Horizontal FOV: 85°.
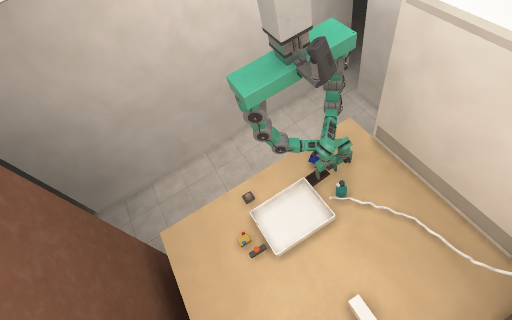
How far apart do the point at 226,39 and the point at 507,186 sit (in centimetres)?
214.5

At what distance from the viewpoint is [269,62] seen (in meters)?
1.265

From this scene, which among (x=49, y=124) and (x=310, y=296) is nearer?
(x=310, y=296)

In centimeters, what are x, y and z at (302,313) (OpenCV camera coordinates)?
(24.1, 79.7, 145.8)

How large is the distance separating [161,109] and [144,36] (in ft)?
2.228

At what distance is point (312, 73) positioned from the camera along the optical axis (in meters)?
1.126

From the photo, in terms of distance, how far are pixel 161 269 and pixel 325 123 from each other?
149.4 centimetres

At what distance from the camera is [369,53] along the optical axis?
2706mm

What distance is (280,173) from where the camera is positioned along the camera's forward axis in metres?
1.932

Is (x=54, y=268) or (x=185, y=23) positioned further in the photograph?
(x=185, y=23)

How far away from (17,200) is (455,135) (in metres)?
1.863

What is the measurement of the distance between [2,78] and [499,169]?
281.6cm

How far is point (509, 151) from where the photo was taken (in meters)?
1.093

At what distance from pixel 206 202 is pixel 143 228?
2.314ft

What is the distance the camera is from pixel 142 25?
2028mm

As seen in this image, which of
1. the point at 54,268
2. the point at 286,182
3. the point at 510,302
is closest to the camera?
the point at 54,268

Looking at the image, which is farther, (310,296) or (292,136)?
(292,136)

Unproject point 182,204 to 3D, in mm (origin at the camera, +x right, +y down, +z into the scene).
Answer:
(-776, 470, 2967)

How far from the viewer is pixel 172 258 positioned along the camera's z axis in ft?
5.806

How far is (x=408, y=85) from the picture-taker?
137.9 cm

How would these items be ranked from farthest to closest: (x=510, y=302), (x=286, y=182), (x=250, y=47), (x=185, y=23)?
(x=250, y=47) > (x=185, y=23) > (x=286, y=182) > (x=510, y=302)

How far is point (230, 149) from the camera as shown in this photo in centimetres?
322.4

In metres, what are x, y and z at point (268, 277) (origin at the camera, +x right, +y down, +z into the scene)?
(0.071, 0.664, 1.588)
